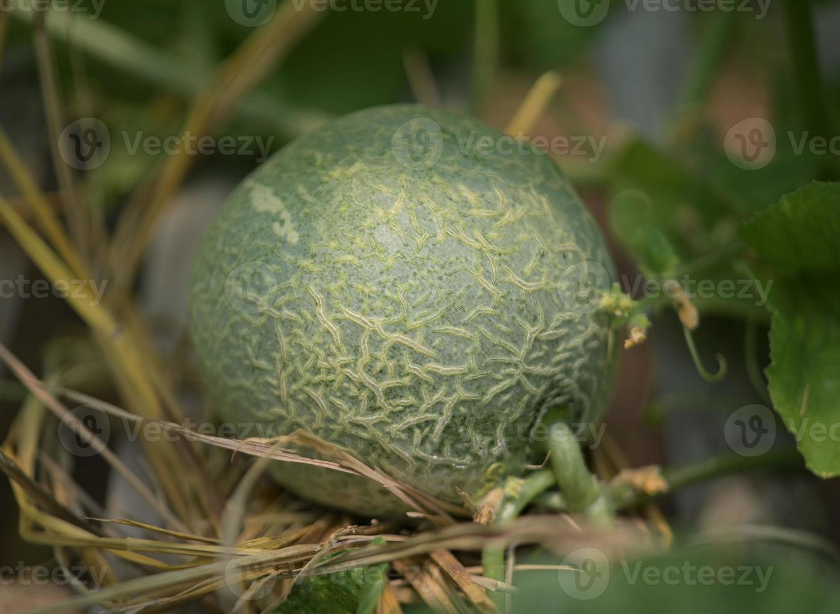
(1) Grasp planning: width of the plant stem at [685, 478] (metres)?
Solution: ~0.008 m
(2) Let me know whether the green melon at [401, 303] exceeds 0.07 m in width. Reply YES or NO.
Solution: YES
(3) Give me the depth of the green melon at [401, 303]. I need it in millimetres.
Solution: ~361 mm
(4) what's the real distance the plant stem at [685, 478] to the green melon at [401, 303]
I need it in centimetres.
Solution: ~12.6 cm
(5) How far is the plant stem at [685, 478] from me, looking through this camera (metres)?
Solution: ~0.408 m
